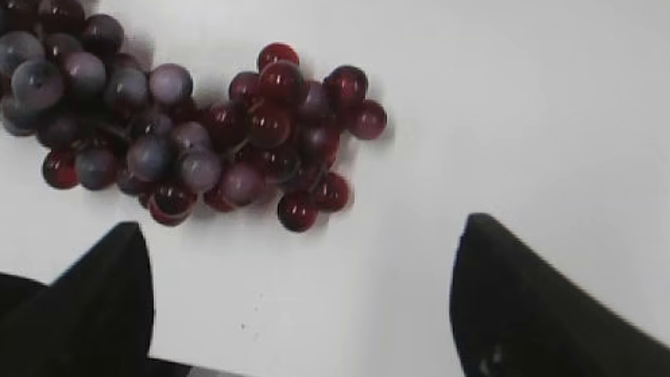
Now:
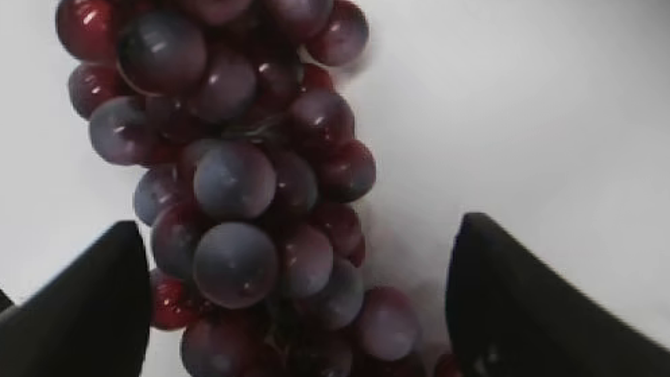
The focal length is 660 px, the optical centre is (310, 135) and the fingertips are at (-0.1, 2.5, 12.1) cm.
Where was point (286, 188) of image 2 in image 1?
[58, 50]
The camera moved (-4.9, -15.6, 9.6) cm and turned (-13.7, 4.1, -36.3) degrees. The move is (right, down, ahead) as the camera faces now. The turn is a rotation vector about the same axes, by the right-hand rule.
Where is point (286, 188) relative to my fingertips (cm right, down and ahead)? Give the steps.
Match in image 1: (58, 50)
Lens distortion: small
Without the rotation = (58, 50) rotated by (13.7, -4.1, 36.3) degrees = (144, -282)
Parallax in y = -282 - 188 = -470 px
Pixels from centre = -282 - 135 = -417 px
Depth = (focal length × move down - pixels from centre × move ahead) / parallax = (660 × (-15.6) - (-417) × 9.6) / (-470) = (-10296 - (-4003.2)) / (-470) = -6292.8 / (-470) = 13.4 cm
Right of the camera = (x - centre x) × depth / focal length = (286 - 310) × 13.4 / 660 = -0.5 cm
Down from the camera = (y - centre y) × depth / focal length = (188 - 135) × 13.4 / 660 = 1.1 cm
Offset = (right, down, depth) - fingertips = (-0.5, 1.1, 13.4) - (-0.1, 2.5, 12.1) = (-0.4, -1.4, 1.3) cm
Is that point where the fingertips would close? no
